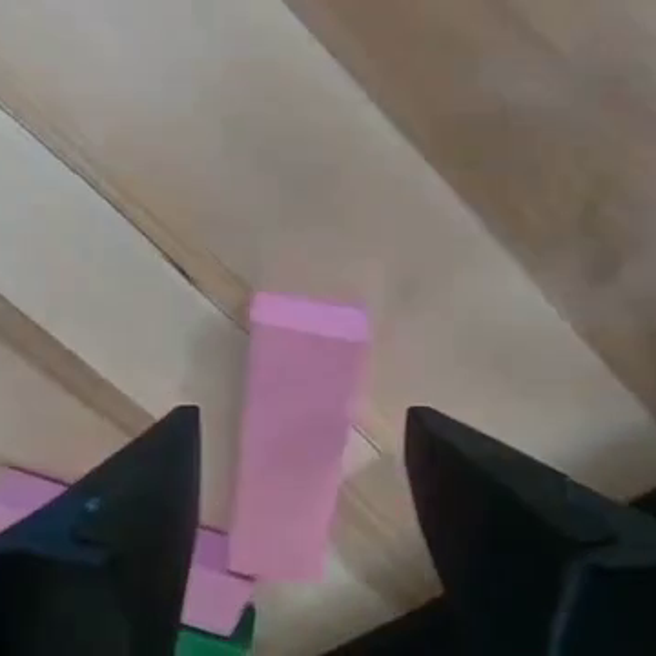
(1) Robot, how far up or down in your own frame do you need to shift to line up with the pink block at pixel (292, 438)?
Solution: Down 0.6 inches
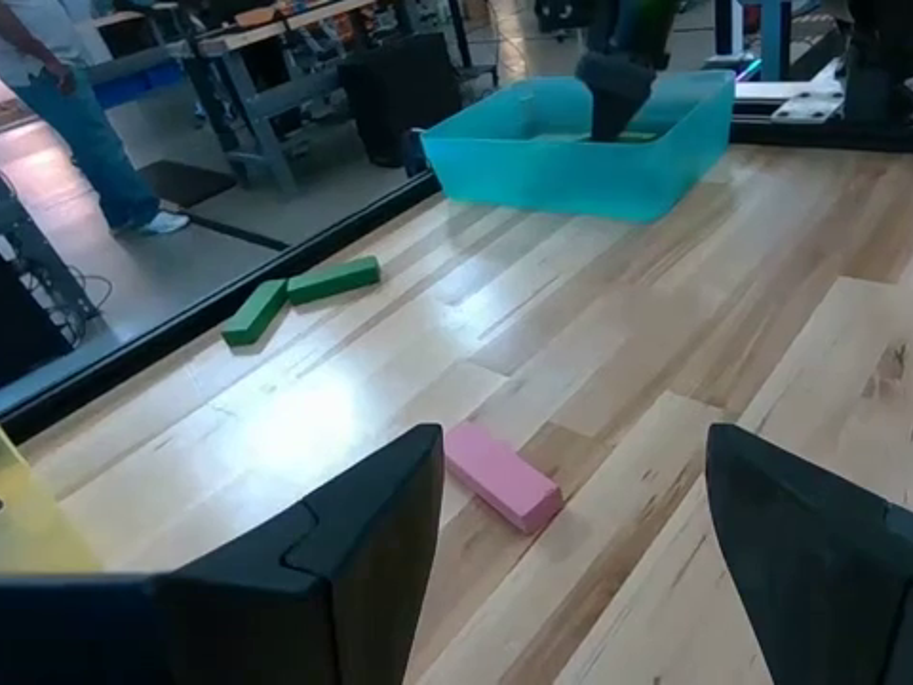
(2) Robot, how far up or down in your own frame do you need to shift to line up with the pink block?
[A] down 3.9 inches [B] up 3.9 inches
Solution: A
